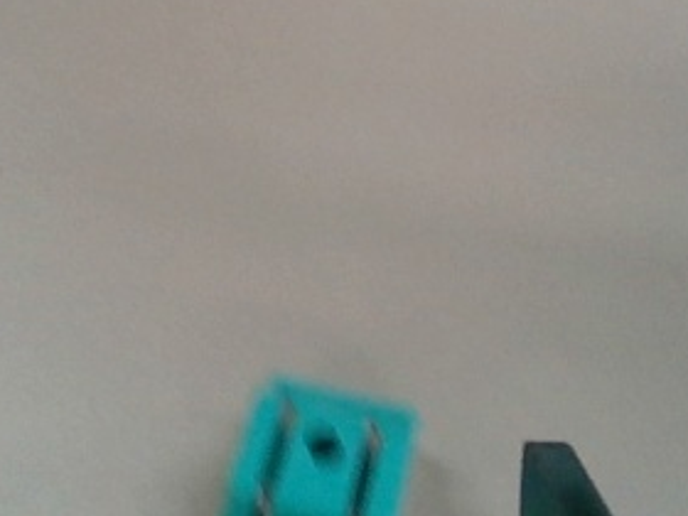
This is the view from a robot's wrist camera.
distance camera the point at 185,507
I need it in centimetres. Roughly 28 cm.
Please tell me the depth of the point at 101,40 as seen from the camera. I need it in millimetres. Roughly 395 mm.
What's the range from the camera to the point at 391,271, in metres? Roughly 0.33 m.
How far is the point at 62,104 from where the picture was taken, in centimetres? Roughly 37 cm.
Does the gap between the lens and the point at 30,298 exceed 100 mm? Yes.
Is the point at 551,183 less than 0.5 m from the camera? Yes.
